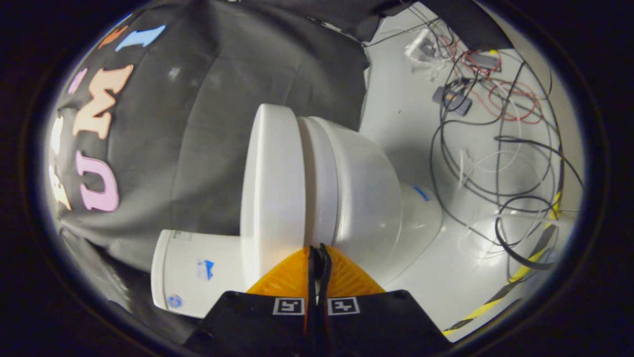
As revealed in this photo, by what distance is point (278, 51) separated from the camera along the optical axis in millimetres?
590

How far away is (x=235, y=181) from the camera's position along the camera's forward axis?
2.181 ft

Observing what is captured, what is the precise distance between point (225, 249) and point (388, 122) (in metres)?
0.709

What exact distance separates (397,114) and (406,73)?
206mm

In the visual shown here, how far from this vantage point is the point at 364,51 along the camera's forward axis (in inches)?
30.01

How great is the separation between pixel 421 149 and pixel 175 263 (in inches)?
30.01

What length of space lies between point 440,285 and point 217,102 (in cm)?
93.3

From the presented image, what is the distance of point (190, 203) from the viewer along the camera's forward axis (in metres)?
0.601

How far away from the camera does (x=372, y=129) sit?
692 mm

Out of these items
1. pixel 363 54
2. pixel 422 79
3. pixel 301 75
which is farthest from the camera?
pixel 363 54

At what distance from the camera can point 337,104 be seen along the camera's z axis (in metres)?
0.753

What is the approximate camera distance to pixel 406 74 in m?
0.526

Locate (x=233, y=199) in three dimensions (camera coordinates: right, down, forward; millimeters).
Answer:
(-330, 98, 676)

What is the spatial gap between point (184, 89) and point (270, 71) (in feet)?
1.173

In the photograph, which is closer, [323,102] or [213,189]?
[213,189]

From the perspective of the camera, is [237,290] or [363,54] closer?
[237,290]

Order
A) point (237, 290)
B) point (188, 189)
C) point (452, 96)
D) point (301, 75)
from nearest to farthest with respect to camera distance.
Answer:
point (237, 290)
point (452, 96)
point (188, 189)
point (301, 75)

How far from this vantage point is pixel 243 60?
55.5cm

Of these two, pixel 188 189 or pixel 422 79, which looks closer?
pixel 422 79

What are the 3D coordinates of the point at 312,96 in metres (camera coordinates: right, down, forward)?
(-0.020, -0.392, 0.704)

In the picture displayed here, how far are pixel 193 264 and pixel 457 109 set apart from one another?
2.658 feet

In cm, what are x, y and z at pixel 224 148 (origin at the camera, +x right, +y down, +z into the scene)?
(-34.6, -12.7, 61.9)

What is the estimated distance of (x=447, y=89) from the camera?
36.0cm
